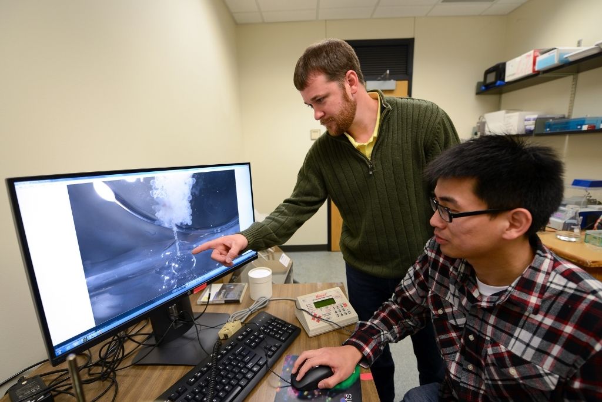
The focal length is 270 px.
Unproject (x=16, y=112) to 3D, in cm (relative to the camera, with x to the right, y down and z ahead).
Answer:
(-78, -24, 73)

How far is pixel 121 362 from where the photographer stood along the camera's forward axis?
77 centimetres

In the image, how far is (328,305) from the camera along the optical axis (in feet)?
3.12

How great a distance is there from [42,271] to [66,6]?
36.5 inches

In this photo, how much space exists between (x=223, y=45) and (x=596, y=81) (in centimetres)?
336

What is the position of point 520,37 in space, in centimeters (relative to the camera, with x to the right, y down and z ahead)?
(252, -188, 309)

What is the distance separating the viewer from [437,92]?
3410 mm

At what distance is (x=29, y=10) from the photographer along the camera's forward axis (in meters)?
0.78

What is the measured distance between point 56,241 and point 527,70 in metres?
3.67

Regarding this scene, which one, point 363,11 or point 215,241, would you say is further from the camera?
point 363,11

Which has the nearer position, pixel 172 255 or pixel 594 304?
pixel 594 304

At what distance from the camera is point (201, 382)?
2.14 ft

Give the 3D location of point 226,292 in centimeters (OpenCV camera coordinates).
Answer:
(-31, 38, 111)

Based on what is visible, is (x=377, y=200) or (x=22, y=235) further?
(x=377, y=200)

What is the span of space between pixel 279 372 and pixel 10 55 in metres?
1.12

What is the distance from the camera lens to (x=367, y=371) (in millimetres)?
729

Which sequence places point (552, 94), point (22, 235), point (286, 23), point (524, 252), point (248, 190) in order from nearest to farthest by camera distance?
point (22, 235)
point (524, 252)
point (248, 190)
point (552, 94)
point (286, 23)

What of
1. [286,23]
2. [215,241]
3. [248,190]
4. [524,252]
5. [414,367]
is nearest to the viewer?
[524,252]

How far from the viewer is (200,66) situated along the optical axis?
2018 millimetres

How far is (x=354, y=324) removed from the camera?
90 centimetres

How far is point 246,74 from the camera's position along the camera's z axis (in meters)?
3.38

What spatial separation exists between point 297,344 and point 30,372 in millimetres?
739

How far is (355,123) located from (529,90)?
3.10 metres
